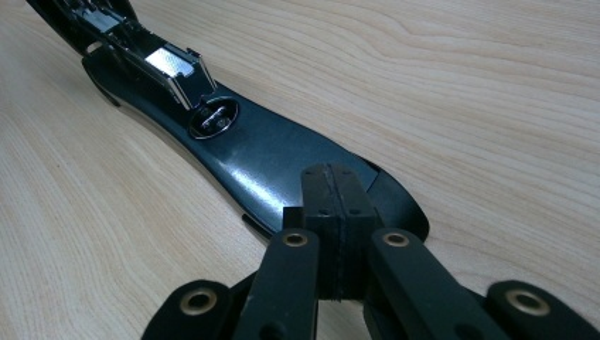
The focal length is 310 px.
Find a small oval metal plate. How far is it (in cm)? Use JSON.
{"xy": [212, 119], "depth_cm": 15.3}
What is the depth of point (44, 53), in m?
0.265
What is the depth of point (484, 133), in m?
0.138
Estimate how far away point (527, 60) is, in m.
0.157
